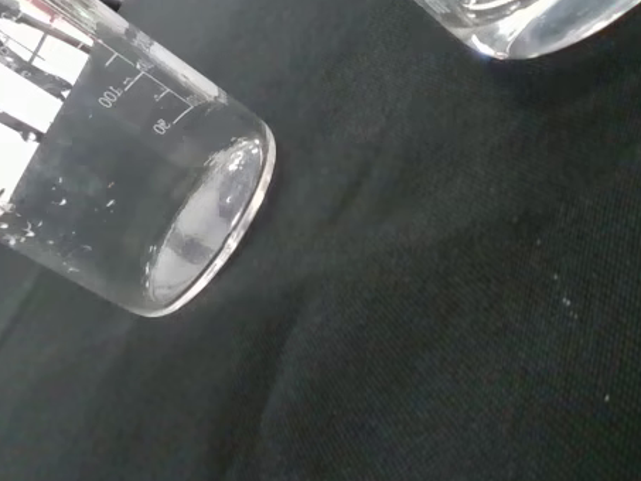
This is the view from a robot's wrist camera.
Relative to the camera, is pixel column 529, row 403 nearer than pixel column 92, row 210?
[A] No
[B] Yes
B
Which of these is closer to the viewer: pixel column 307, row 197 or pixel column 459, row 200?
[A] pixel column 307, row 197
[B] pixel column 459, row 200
B
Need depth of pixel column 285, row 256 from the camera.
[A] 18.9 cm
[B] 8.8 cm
A
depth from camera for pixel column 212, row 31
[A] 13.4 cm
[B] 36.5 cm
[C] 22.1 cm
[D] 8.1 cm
B
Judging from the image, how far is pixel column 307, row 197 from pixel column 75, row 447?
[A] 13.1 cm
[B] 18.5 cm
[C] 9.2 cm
C
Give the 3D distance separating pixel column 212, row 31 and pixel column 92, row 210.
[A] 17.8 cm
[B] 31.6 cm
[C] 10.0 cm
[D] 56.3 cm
A
